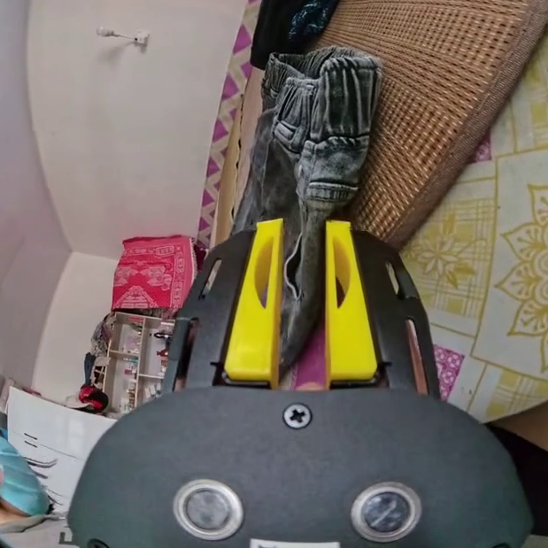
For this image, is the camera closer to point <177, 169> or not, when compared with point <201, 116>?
no

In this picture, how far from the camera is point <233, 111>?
approximately 2.56m

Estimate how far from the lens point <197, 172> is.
approximately 3.29m

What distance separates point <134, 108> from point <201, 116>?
approximately 0.92m

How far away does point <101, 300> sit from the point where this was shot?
approximately 4.15m

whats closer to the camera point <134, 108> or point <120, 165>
point <134, 108>

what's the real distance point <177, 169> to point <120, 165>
approximately 0.90m

